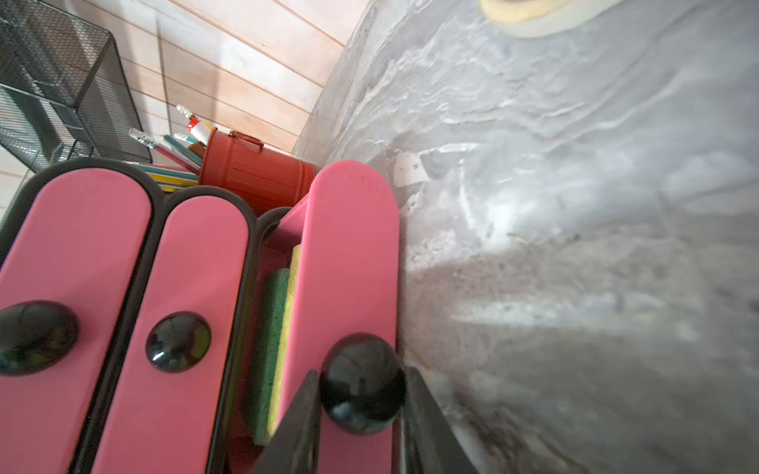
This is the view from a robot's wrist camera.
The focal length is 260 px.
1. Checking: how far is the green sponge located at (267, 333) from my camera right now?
18.6 centimeters.
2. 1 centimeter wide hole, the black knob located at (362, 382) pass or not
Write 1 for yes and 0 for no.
0
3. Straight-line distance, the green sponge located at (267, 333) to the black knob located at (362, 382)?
About 12.6 centimeters.
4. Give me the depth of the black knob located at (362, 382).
I'd say 8.2 centimeters.
